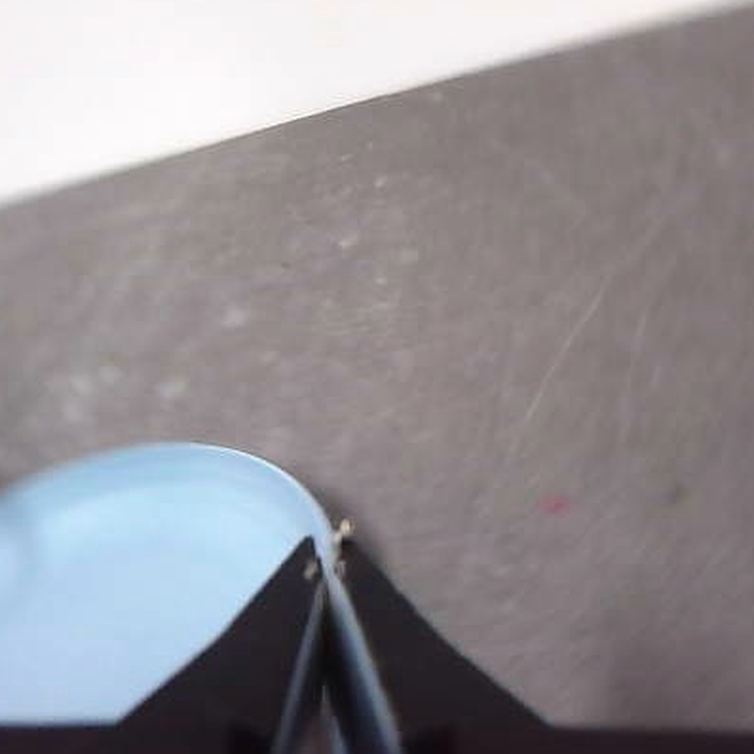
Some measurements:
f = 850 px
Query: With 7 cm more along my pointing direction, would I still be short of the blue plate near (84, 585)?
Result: yes
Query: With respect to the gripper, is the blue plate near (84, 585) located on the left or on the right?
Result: left
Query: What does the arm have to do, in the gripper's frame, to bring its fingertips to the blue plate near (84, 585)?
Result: left 9.3 cm, then down 11.6 cm, then forward 16.6 cm
